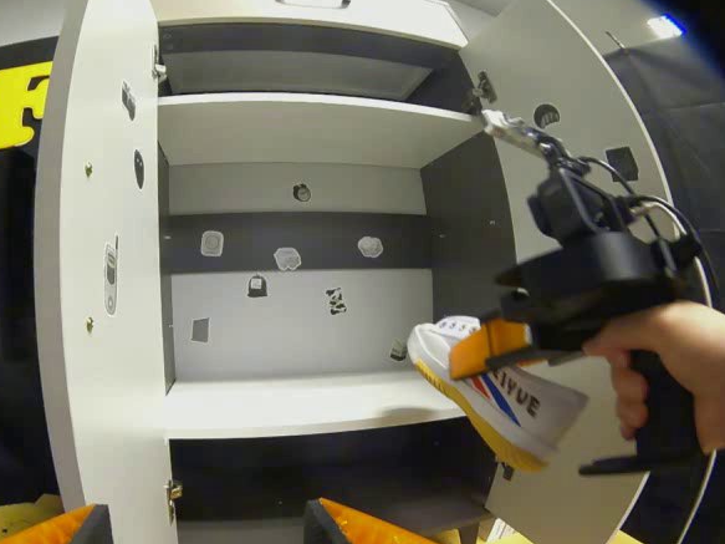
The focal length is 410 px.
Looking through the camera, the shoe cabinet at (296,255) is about 70 cm away.
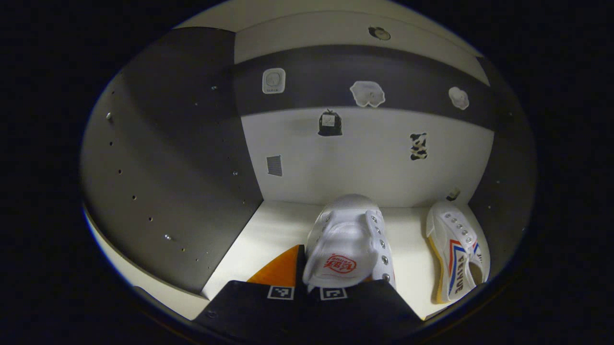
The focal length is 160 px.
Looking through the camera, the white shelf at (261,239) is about 24 cm away.
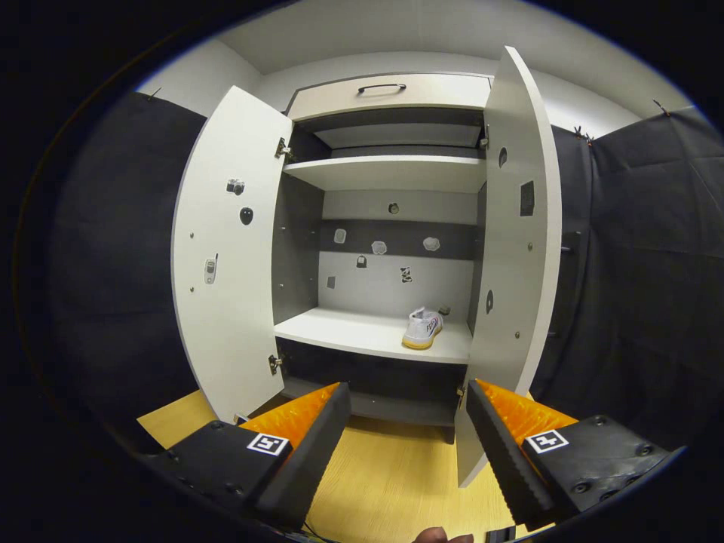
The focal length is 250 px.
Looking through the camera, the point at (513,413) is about 8 cm away.
